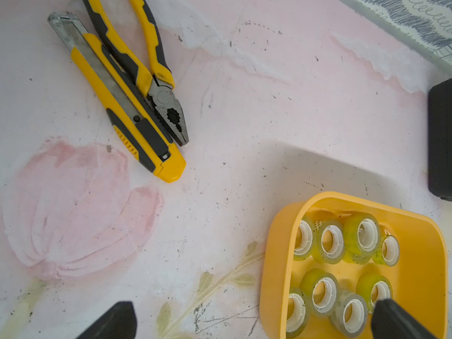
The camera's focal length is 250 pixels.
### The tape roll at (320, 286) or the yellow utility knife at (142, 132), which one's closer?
The yellow utility knife.

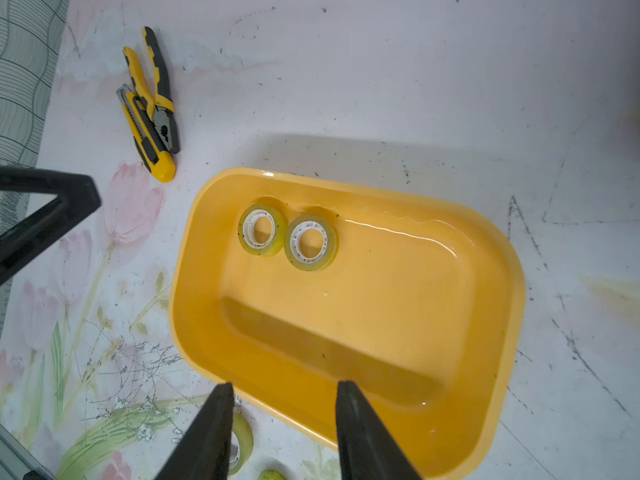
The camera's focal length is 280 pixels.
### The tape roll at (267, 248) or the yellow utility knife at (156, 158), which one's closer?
The tape roll.

